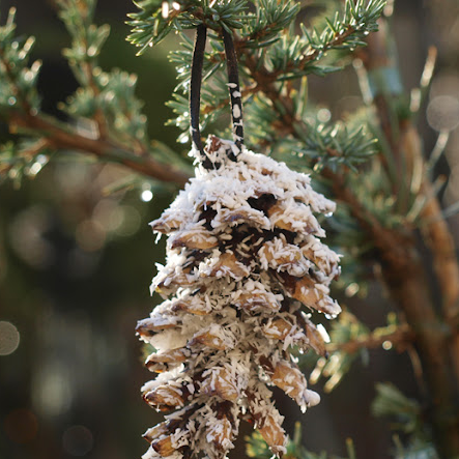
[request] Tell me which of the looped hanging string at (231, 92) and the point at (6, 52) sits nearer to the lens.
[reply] The looped hanging string at (231, 92).
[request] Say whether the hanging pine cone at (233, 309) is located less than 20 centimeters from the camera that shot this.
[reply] No.
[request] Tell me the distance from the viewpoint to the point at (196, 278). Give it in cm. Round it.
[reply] 31 centimeters.
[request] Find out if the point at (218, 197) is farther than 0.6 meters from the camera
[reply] No.
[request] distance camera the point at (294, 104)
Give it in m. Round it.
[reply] 0.38 meters.
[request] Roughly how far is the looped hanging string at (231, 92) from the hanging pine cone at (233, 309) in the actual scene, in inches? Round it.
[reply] 3 inches.
